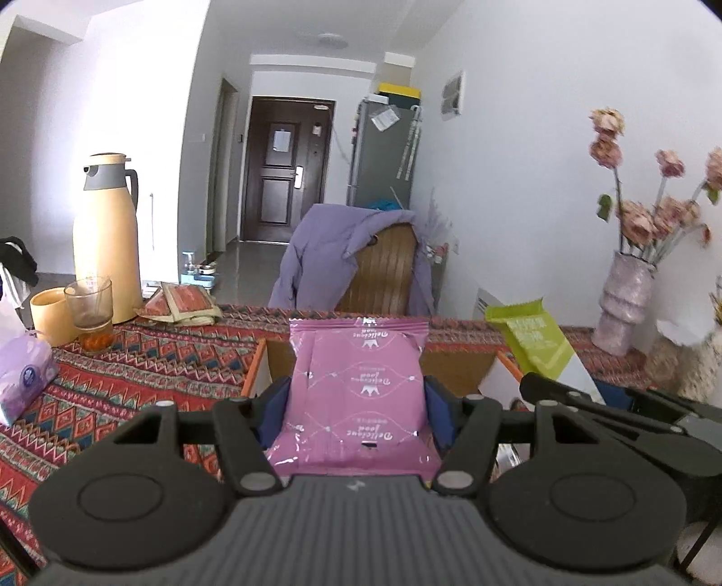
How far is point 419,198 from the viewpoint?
2750mm

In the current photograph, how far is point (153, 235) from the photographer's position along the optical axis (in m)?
2.387

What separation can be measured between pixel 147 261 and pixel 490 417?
3.000 meters

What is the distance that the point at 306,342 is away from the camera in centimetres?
16.0

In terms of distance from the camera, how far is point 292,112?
13.360 ft

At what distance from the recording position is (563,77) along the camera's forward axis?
0.909m

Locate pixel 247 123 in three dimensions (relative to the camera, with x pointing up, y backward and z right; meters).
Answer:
(2.449, -4.021, -1.517)

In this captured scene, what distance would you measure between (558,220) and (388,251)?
25.98 inches

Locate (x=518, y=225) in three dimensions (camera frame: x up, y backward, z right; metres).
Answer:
(0.329, -1.327, 0.697)

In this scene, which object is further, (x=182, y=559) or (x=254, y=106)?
(x=254, y=106)

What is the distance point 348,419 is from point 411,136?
10.291 feet

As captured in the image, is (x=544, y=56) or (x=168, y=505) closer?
(x=168, y=505)

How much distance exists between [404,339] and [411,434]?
0.171ft

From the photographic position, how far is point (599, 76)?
71.9 centimetres

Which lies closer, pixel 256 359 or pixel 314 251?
pixel 256 359

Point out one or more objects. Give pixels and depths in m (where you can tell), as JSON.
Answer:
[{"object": "pink snack packet", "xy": [357, 383], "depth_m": 0.139}, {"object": "green packet", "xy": [533, 336], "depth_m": 0.211}, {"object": "open cardboard box", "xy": [260, 361], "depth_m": 0.370}, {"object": "purple jacket", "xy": [343, 257], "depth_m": 1.202}, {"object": "yellow thermos", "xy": [106, 235], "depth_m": 0.459}, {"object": "glass", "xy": [90, 311]}]

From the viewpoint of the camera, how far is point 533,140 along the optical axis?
1176 millimetres

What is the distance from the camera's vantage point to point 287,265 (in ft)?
4.074
